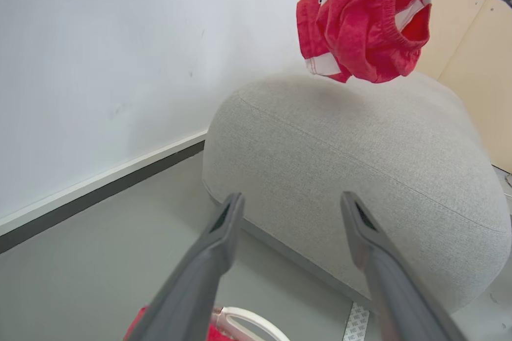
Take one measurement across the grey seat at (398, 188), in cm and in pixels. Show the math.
Real size ≈ 54.6 cm
Opposite edges: (202, 166), (506, 201)
Size in the image = √((506 − 202)² + (201 − 166)²) = 306 px
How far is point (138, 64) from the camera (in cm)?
46.8
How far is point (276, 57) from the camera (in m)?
0.882
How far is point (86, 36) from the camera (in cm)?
36.8
